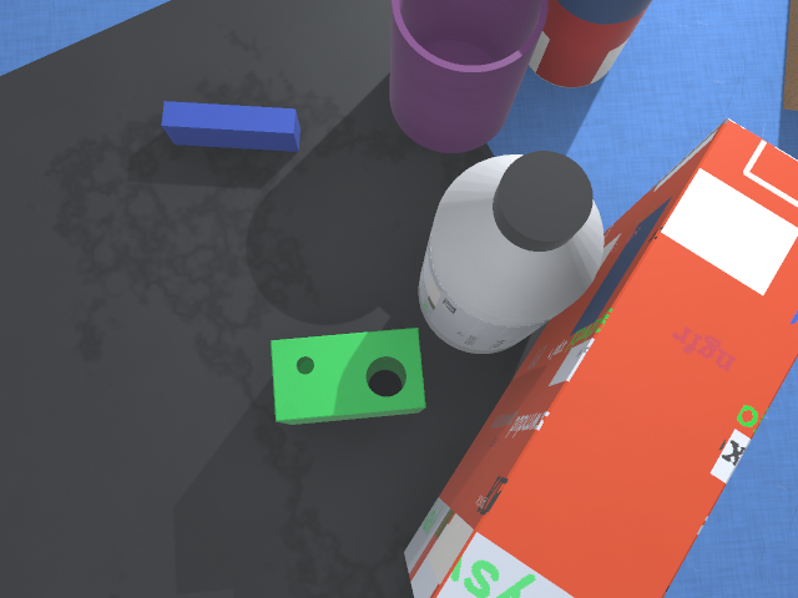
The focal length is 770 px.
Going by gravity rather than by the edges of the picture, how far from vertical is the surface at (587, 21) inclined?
0°.
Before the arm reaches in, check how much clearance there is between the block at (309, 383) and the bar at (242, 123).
11 centimeters.
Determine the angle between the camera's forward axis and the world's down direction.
11°.
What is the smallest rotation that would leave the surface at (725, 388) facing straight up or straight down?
0°.
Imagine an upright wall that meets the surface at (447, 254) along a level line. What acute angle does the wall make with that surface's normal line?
58°.
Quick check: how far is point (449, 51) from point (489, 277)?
19 centimeters.
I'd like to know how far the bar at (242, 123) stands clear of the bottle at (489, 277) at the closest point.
9 centimeters.
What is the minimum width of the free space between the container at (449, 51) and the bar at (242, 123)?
5 centimeters.
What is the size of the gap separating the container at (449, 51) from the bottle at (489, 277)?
4 centimeters.
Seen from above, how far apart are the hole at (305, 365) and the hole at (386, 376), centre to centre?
3 centimeters.
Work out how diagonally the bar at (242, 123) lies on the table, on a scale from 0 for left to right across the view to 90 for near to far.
3°.
